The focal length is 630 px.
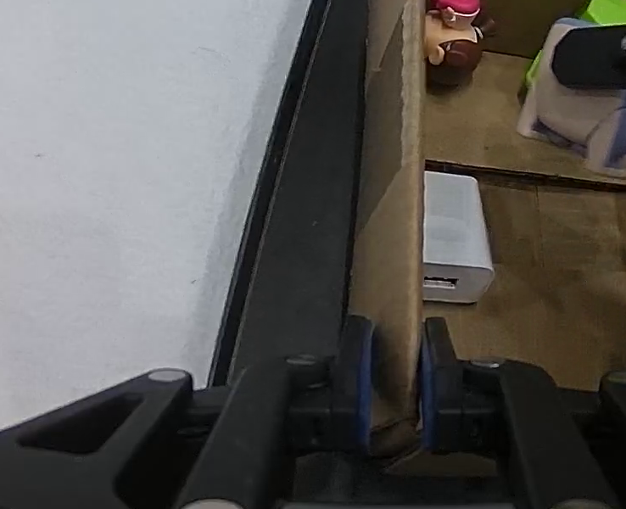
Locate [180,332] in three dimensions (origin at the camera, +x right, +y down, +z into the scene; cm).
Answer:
(-5.1, 3.0, 24.0)

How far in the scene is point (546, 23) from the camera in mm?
258

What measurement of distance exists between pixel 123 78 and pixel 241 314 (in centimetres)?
12.2

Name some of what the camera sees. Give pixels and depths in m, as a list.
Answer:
- white-covered table (23, 41): 0.273 m
- white charger block (453, 240): 0.216 m

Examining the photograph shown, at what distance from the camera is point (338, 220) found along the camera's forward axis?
0.257 meters

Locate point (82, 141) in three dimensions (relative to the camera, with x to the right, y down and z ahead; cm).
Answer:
(-10.1, -4.6, 26.0)

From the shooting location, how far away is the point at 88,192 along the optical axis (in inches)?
9.96

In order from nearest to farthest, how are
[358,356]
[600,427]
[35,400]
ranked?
[600,427], [358,356], [35,400]

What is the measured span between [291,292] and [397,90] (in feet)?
0.329

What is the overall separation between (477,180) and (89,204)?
0.162m

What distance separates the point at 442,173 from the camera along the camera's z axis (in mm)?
255

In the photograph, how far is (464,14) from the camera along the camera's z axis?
0.242m

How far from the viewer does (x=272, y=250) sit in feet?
0.819

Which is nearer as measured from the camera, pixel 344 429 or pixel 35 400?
pixel 344 429

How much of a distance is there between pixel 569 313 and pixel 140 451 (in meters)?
0.201

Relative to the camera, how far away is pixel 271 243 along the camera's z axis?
0.250 metres

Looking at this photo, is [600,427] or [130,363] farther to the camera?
[130,363]

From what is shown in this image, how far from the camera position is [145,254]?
0.248 metres
